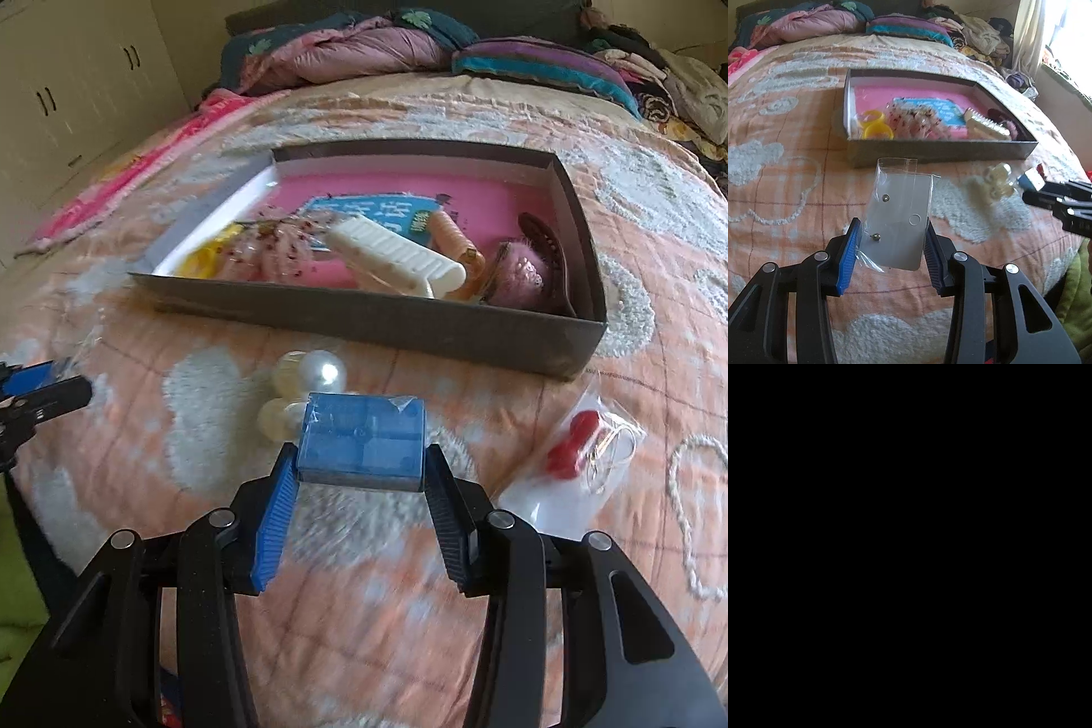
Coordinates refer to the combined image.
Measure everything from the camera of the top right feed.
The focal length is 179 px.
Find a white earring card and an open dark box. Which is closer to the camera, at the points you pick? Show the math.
White earring card: pixel (900, 221), depth ~ 11.1 cm
Open dark box: pixel (936, 153), depth ~ 19.6 cm
Depths: 11.1 < 19.6
Closer to the camera: white earring card
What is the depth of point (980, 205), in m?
0.187
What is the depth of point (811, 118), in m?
0.240
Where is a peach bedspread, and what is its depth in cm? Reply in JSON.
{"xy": [774, 175], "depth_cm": 17.2}
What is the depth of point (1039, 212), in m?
0.190
